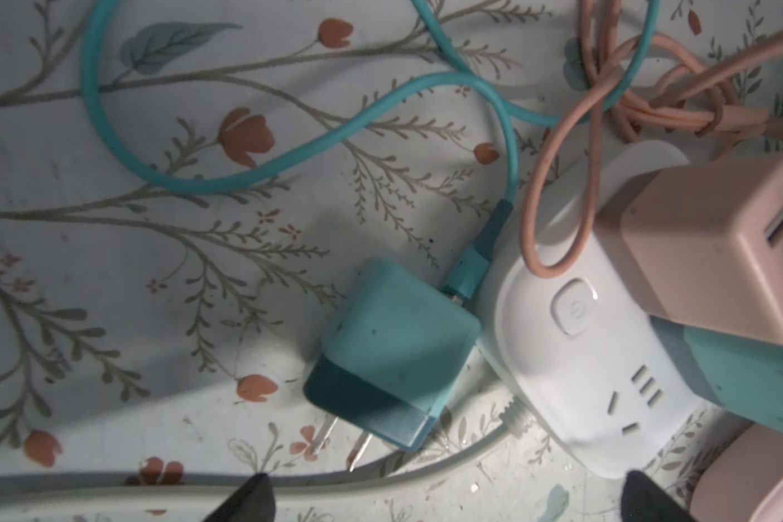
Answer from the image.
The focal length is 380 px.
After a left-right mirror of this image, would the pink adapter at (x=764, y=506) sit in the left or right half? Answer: left
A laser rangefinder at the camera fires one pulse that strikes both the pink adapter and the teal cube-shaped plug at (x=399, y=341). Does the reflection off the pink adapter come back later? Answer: yes
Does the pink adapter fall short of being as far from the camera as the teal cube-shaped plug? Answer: no
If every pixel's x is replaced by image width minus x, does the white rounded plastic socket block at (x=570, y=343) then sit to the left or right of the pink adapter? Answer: right
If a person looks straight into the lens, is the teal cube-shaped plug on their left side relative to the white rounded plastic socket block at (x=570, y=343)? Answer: no
